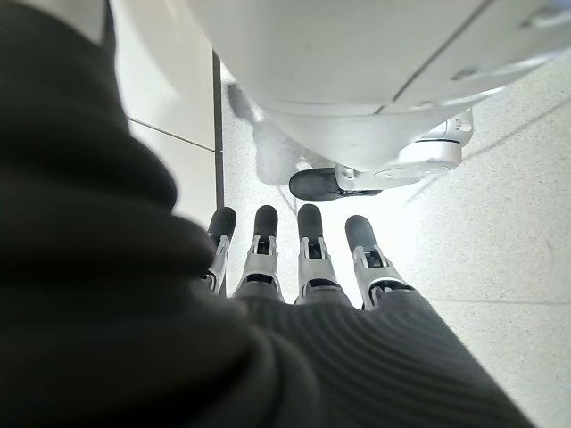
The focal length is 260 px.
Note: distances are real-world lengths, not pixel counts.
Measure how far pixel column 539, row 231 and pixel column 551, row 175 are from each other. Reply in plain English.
Just about 103 millimetres.
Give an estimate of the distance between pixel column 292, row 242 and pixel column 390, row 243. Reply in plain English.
Estimated: 203 millimetres.
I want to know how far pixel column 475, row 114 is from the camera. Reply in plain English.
About 491 millimetres.
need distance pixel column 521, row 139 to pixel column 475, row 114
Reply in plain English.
The distance is about 90 millimetres.
